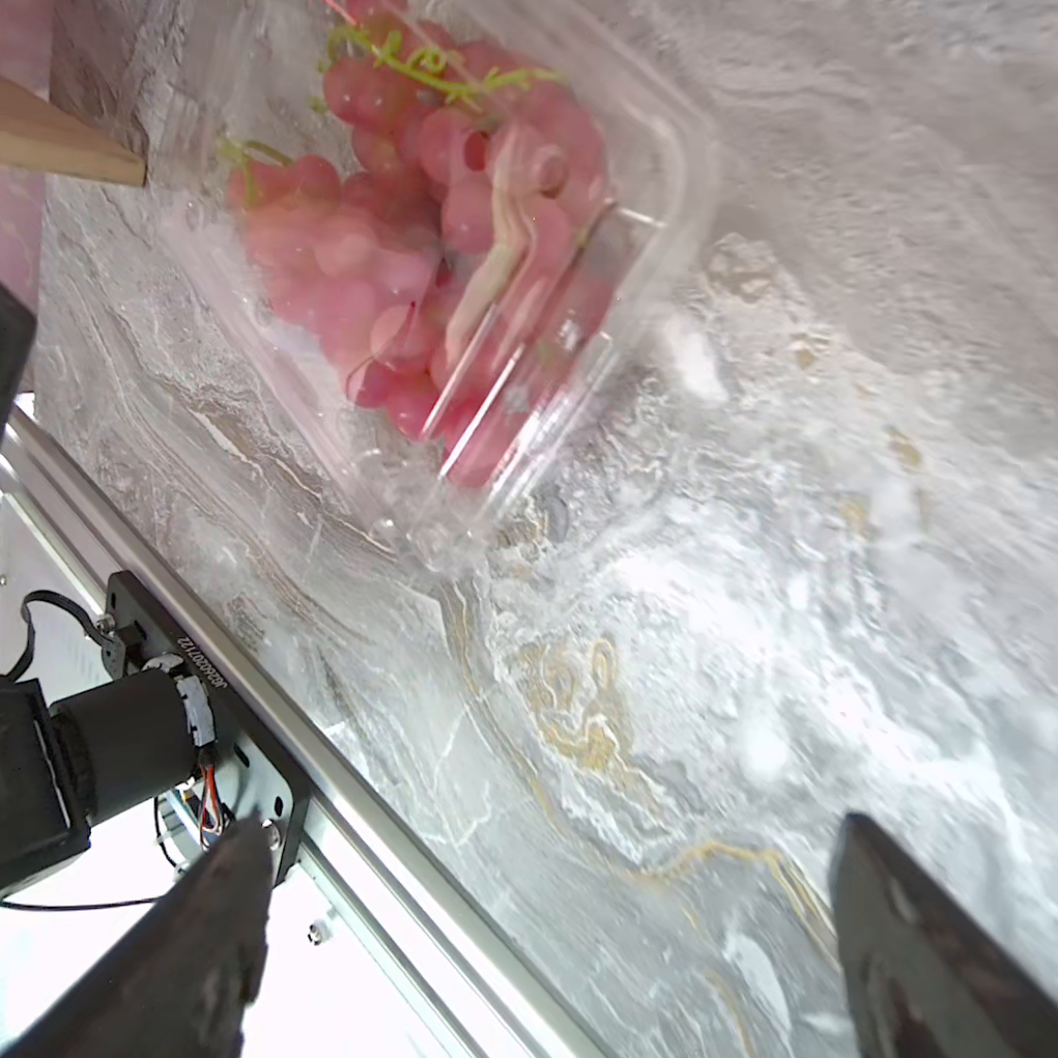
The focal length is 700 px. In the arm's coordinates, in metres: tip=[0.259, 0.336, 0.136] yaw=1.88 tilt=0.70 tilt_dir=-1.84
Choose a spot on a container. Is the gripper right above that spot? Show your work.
Container: at (431, 301)
Going straight down, the gripper lands at: (800, 616)
Error right in the picture ≈ -0.096 m
Error up in the picture ≈ 0.082 m
Picture right, in the arm's axes = (cos(yaw), sin(yaw)) = (cos(1.88), sin(1.88)) = (-0.304, 0.953)
Picture up, in the arm's axes = (-sin(yaw), cos(yaw)) = (-0.953, -0.304)
Move = error right × picture right + error up × picture up = -0.096 × (-0.304, 0.953) + 0.082 × (-0.953, -0.304) = (-0.049, -0.116) m
New position = tip + move = (0.259, 0.336) + (-0.049, -0.116) = (0.210, 0.220) m
Length of the move = √((-0.049)² + (-0.116)²) = 0.126 m
Lined up (within 0.02 m)? 0.126 ≥ 0.02, so no
